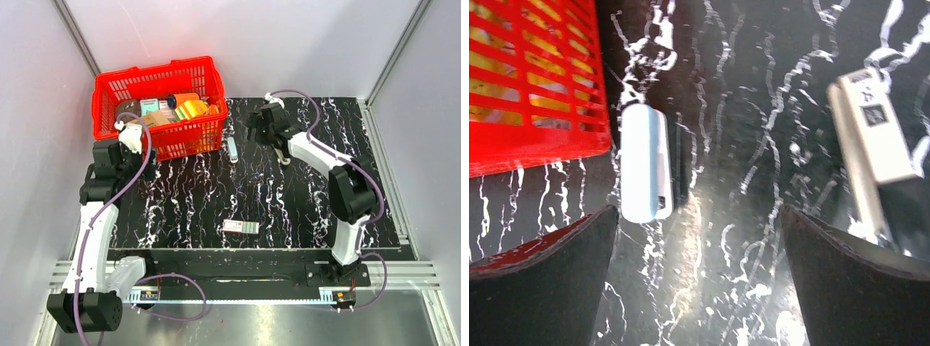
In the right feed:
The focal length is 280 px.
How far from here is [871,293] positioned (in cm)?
7.1

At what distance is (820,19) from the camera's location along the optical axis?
0.23 m

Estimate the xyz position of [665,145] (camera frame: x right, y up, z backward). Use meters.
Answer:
(-0.036, 0.030, -0.273)

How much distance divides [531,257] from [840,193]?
0.23m

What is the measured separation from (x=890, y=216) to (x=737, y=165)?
0.12 m

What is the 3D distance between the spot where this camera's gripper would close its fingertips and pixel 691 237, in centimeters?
13.3

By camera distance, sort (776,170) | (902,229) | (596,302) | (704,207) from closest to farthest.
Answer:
(596,302), (902,229), (776,170), (704,207)

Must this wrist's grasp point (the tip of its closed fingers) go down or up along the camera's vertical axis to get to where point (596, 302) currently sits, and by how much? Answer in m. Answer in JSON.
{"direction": "down", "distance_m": 0.035}

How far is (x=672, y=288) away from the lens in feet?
0.93

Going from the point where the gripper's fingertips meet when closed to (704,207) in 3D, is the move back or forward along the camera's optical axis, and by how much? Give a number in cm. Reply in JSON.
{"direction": "forward", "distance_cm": 12.1}

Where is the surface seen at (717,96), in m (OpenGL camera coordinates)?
(0.014, 0.074, -0.263)

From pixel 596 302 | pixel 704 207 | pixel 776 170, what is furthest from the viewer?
pixel 704 207

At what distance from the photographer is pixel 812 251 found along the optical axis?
0.352 ft

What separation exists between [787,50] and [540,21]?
0.654 feet

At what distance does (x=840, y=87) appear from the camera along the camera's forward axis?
0.21 metres

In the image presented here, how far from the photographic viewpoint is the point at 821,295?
10.0cm

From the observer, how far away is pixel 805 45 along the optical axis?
23.8 cm

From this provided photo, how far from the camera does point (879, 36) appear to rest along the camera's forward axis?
0.22 m

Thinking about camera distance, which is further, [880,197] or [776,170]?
[776,170]

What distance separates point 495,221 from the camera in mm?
357

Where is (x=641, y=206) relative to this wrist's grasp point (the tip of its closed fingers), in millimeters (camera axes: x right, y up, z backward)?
(-49, -6, -87)

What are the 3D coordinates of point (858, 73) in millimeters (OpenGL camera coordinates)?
(110, 72, -196)

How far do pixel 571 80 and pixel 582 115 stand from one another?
3.0 cm

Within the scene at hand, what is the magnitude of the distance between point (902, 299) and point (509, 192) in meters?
0.40

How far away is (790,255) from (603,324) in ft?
0.88

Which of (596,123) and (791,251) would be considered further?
(596,123)

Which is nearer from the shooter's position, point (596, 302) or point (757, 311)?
point (596, 302)
